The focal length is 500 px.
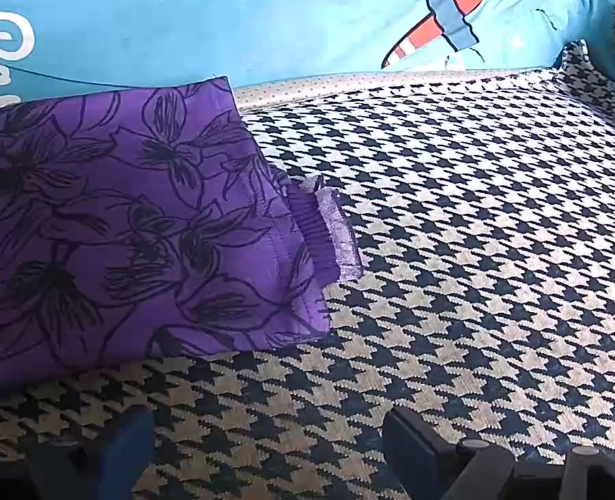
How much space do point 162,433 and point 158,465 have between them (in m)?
0.02

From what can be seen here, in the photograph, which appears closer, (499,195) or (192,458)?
(192,458)

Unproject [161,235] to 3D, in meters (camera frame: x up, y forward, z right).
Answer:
(0.009, 0.276, -0.081)

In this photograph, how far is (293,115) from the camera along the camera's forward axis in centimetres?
46.5

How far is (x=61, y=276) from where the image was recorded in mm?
245

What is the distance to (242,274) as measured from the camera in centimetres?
27.6

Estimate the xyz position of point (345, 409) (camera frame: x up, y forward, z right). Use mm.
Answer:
(-81, 250, 20)

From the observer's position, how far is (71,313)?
0.23 metres

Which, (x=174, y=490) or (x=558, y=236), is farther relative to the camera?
(x=558, y=236)

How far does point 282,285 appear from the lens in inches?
10.88

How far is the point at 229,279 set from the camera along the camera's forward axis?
0.27 m

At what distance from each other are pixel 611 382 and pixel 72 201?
0.34 m

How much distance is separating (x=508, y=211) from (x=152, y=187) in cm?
26.2

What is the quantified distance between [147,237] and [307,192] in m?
0.11

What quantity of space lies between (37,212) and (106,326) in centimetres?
10.1

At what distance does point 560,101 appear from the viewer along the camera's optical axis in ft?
1.81

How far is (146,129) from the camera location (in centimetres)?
36.1

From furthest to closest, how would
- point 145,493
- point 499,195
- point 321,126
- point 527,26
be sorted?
point 527,26 > point 321,126 > point 499,195 > point 145,493

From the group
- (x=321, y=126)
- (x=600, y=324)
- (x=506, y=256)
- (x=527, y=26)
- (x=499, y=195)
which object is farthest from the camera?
(x=527, y=26)

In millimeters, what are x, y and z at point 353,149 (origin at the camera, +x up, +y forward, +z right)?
(85, 424, 40)

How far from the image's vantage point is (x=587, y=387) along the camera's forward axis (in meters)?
0.26

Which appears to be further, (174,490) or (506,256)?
(506,256)

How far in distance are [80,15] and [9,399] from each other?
13.82 inches
